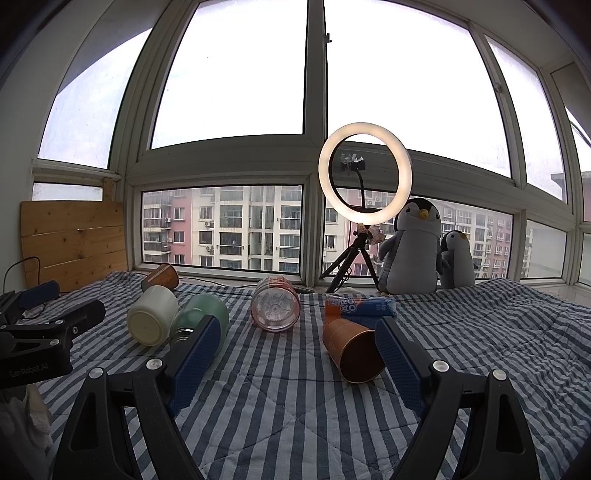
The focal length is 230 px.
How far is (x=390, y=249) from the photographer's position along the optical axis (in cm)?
62.2

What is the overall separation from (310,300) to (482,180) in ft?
2.45

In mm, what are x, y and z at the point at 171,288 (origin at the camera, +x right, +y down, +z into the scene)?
(-313, 81, 509)

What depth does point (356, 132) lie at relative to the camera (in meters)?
0.46

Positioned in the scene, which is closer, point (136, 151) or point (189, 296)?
point (189, 296)

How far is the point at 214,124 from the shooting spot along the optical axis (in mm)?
644

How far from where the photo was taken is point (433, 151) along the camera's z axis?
0.63 metres

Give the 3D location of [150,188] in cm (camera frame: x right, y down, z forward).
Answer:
(-54.3, -25.1, 69.7)

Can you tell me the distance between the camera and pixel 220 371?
9.86 inches

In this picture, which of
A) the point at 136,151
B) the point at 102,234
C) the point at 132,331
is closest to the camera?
the point at 132,331

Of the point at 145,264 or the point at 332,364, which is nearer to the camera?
the point at 332,364

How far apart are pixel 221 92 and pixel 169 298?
2.327ft

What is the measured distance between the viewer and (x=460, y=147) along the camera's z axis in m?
0.62

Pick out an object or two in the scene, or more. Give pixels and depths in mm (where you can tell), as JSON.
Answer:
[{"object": "white cup", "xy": [152, 319], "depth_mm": 273}, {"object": "orange paper cup", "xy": [351, 349]}, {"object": "tripod", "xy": [364, 207], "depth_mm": 549}, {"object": "blue-orange can", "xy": [360, 307], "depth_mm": 353}]

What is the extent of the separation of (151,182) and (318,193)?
0.59 metres

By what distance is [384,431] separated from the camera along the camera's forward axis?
0.16 m

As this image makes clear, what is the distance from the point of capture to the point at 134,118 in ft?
2.00

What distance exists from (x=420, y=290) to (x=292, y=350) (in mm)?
430
